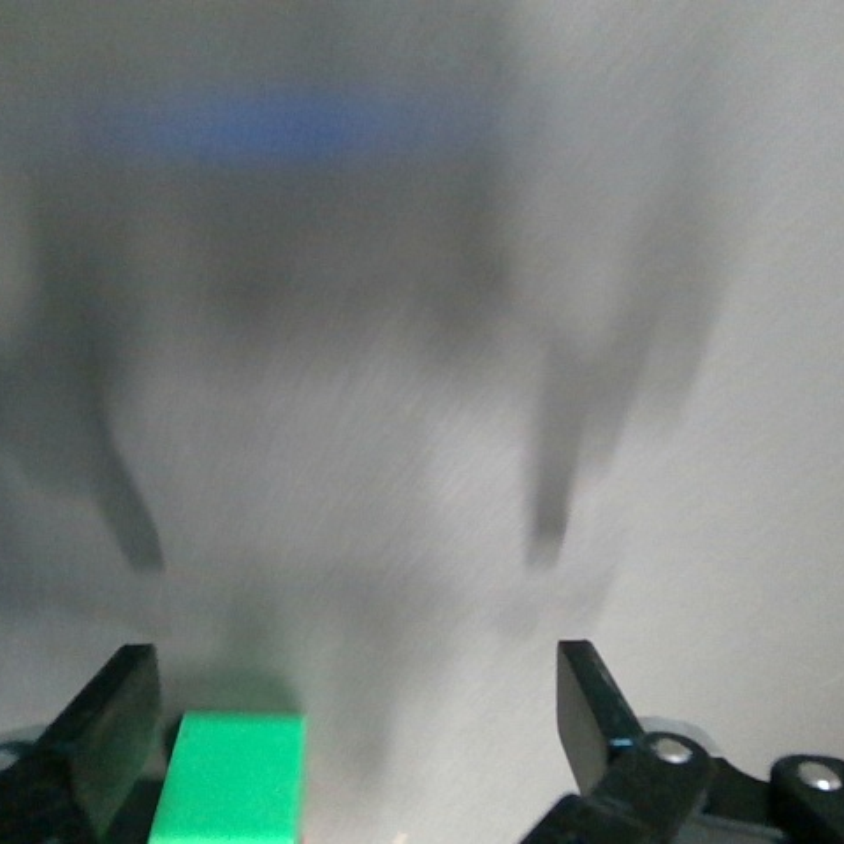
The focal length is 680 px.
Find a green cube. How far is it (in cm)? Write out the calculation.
Location: (234, 774)
Edge pixels: (165, 777), (303, 781)
Size in pixels = sqrt((303 - 165)^2 + (781 - 777)^2) = 138 px
True size: about 3.5 cm
Distance = focal length * true size / size in pixels = 680 * 3.5 / 138 = 17.2 cm
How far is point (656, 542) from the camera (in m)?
0.15
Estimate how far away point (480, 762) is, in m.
0.20
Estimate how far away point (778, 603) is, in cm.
16.4
